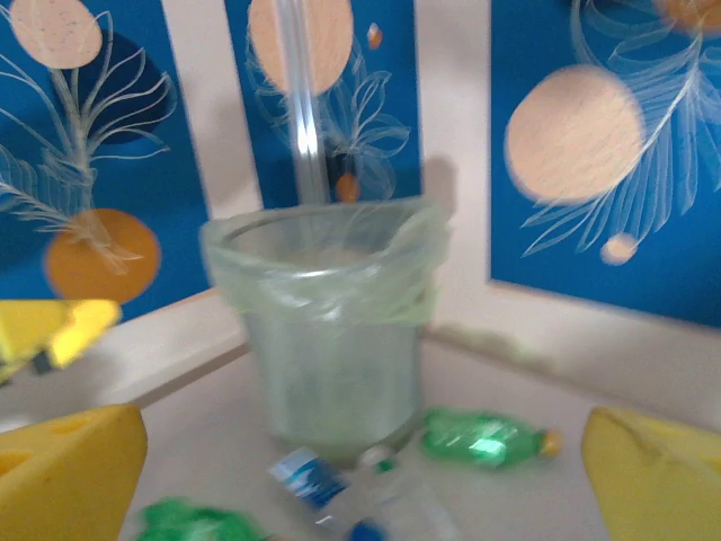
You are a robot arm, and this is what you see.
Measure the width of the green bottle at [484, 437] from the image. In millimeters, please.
65 millimeters

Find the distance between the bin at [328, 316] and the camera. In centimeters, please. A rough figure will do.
44 centimeters

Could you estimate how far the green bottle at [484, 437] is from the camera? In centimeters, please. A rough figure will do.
52 centimeters

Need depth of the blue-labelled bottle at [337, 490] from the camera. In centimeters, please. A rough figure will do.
46 centimeters

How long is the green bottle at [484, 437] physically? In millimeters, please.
154 millimeters

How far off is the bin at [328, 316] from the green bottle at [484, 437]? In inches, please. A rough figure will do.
10 inches

